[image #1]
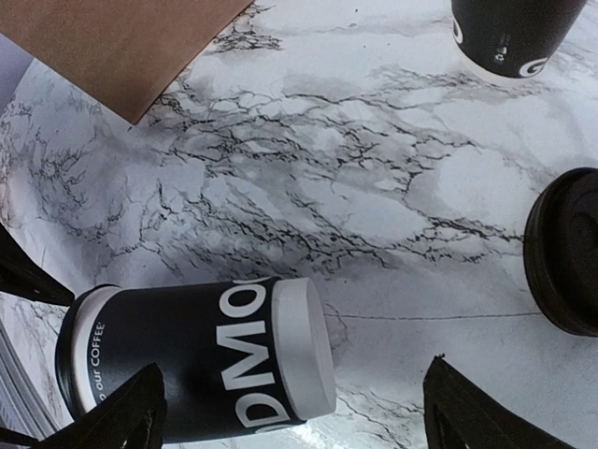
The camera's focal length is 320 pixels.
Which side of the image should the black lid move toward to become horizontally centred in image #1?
left
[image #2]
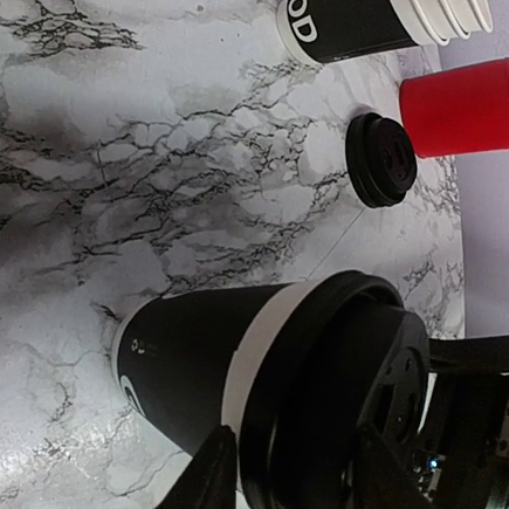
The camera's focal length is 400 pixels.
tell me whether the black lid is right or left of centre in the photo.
right
